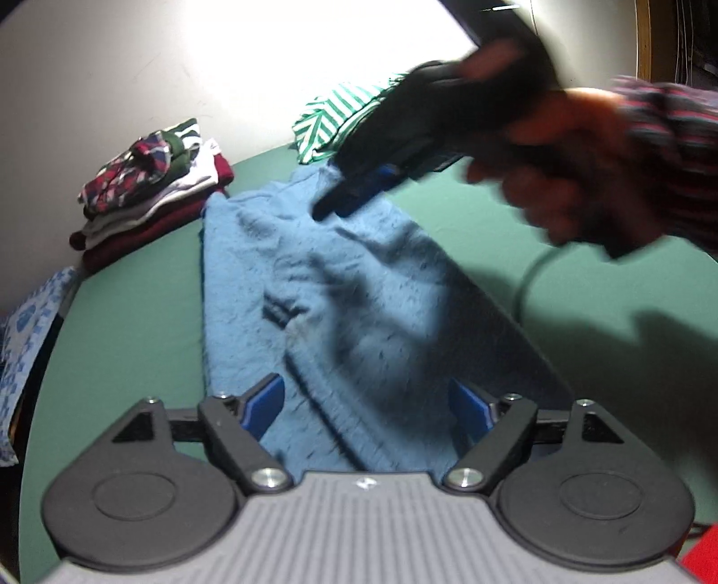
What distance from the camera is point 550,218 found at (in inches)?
6.04

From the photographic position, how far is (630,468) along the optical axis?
0.050 m

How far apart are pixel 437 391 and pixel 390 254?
119 millimetres

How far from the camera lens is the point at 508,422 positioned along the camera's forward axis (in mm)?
82

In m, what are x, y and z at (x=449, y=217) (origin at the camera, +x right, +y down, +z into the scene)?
(0.080, -0.082, 0.325)

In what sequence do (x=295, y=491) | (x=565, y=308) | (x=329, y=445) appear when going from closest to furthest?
(x=295, y=491) < (x=329, y=445) < (x=565, y=308)

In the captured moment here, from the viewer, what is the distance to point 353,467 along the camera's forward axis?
153 mm

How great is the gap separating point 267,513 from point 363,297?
183 mm

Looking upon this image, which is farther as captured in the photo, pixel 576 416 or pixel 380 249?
pixel 380 249

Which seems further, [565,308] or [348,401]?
[565,308]

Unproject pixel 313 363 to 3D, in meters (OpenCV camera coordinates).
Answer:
(-0.034, 0.038, 0.194)

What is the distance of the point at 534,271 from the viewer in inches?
9.79

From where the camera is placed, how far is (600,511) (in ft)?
0.137

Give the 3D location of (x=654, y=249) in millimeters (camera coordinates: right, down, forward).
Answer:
(284, -49, 240)

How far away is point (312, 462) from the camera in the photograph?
158 millimetres

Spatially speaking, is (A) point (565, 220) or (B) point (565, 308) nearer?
(A) point (565, 220)

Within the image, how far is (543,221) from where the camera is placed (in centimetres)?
15.8

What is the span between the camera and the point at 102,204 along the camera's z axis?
1.192 feet

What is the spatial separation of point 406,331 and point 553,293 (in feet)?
0.405

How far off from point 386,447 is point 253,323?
0.465 feet

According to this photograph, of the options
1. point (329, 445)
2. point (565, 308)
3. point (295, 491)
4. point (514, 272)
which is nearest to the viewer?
point (295, 491)

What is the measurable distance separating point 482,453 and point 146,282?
413 millimetres

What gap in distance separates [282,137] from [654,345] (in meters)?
0.688
